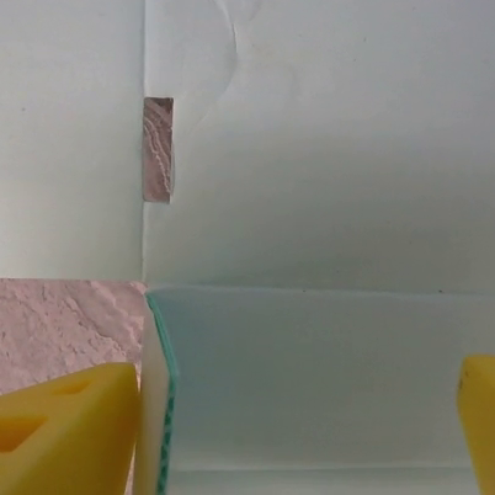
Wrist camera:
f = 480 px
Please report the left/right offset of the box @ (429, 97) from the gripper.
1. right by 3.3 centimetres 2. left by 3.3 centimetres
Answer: 1. right by 3.3 centimetres
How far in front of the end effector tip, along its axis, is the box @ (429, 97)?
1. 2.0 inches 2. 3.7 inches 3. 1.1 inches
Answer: 1. 2.0 inches
